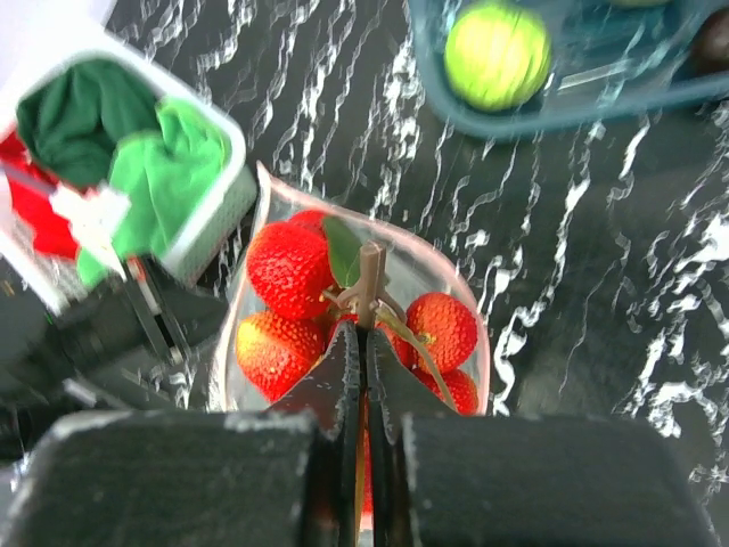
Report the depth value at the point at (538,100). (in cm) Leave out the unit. 46.2
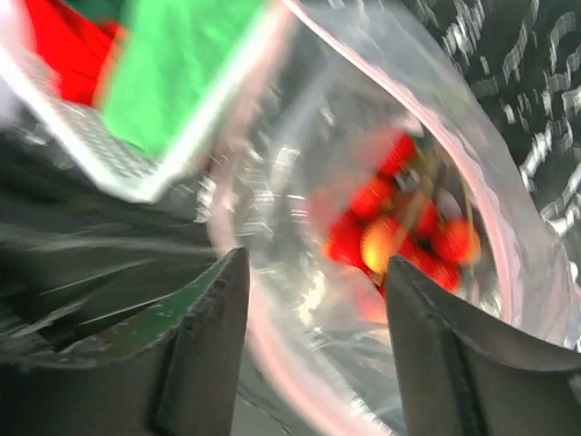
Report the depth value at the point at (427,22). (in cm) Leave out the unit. 39.9
